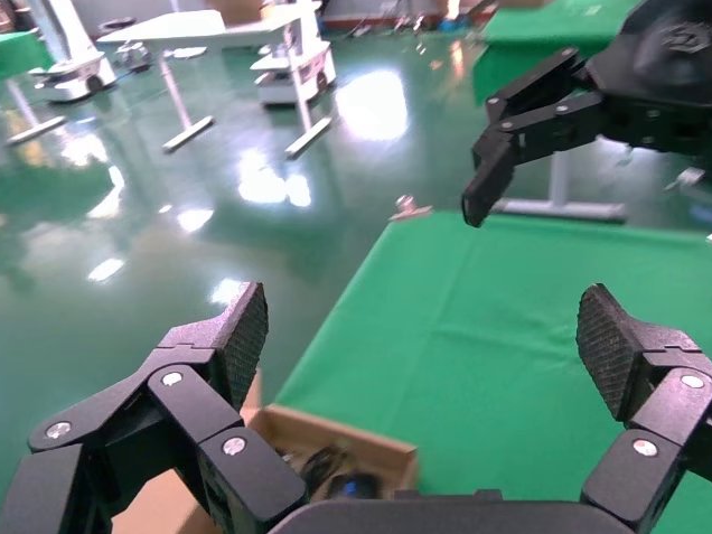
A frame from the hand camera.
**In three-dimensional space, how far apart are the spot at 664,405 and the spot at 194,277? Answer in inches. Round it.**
~79 inches

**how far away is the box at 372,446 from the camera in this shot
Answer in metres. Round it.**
~0.45 metres

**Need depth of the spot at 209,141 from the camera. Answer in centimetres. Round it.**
~304 centimetres

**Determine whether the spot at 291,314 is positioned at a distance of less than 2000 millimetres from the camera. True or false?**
True

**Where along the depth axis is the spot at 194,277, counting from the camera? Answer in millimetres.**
~1964 millimetres

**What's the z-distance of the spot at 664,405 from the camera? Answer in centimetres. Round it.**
~9 centimetres

